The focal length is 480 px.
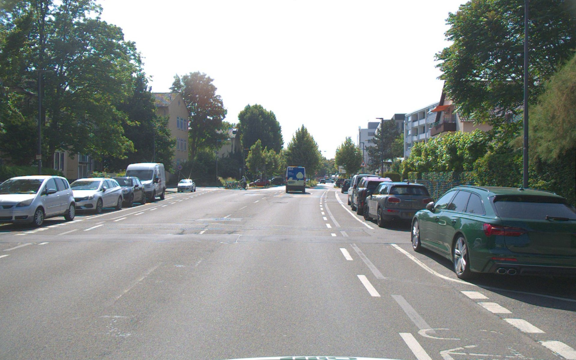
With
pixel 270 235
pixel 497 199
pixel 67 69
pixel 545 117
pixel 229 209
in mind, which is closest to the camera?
pixel 497 199

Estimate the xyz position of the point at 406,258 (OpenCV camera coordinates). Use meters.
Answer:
(2.18, 1.48, 9.24)

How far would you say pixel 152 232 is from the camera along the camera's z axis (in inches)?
513

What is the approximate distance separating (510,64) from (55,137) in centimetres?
2768

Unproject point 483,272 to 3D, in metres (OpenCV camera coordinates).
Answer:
(3.00, 1.44, 7.63)

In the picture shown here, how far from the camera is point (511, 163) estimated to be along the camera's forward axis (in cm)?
1715

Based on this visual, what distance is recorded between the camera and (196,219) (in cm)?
1695

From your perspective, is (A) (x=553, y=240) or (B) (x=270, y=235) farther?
(B) (x=270, y=235)

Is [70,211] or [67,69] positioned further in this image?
[67,69]

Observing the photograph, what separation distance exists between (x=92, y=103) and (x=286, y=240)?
27.8 m

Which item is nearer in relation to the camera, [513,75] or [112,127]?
[513,75]

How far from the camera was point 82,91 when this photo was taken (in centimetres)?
3418

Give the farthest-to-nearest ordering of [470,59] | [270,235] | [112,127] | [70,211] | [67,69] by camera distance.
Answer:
[112,127]
[67,69]
[470,59]
[70,211]
[270,235]

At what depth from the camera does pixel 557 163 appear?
45.6 ft

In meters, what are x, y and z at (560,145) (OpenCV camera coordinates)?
(7.16, -0.79, 12.93)

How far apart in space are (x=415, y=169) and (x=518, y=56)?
904 inches

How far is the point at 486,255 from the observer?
6.89 metres

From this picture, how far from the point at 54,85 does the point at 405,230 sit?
33.7 meters

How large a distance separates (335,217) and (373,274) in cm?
1087

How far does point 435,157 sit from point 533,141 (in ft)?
47.1

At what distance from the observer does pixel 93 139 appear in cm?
3498

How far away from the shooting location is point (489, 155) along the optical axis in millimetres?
19137

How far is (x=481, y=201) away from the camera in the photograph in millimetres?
7415
